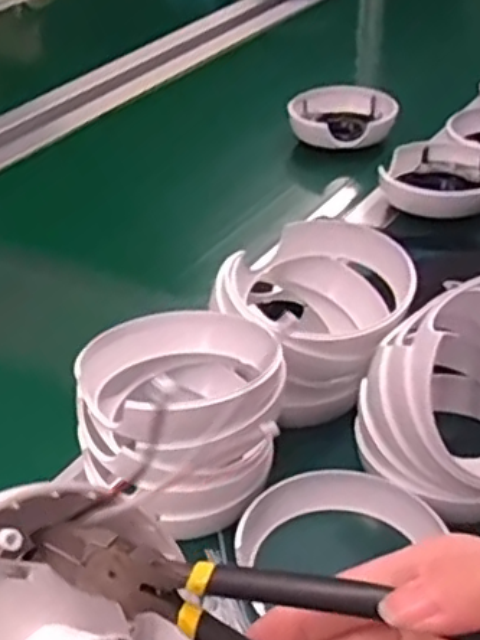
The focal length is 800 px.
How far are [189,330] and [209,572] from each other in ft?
0.90

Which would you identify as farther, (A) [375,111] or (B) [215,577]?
(A) [375,111]

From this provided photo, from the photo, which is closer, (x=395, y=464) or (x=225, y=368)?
(x=395, y=464)

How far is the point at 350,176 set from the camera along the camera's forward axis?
0.93m

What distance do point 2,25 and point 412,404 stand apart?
1747mm

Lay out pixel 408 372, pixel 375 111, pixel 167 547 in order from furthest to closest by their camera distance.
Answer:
pixel 375 111, pixel 408 372, pixel 167 547

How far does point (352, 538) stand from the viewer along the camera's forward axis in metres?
0.48

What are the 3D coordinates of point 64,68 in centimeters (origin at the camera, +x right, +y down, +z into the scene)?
(-41.8, -58.9, 196.9)

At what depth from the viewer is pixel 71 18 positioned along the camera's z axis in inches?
75.54

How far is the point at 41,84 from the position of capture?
6.537 feet

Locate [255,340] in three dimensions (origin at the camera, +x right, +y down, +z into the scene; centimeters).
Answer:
(1.0, 1.4, 49.6)

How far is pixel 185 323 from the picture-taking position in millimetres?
496

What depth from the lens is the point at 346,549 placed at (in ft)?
1.56

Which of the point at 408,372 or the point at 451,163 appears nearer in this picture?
the point at 408,372

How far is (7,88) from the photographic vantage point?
1998 millimetres

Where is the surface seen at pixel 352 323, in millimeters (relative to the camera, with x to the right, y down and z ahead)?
(81, 4, 593)

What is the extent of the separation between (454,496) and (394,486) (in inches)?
1.36

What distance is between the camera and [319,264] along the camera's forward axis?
0.59m

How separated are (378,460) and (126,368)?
0.16 meters

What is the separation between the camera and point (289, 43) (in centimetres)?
173.4

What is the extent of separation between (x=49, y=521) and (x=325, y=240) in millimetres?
366

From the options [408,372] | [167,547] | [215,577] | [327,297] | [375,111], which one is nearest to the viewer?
[215,577]

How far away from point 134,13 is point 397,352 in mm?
1745
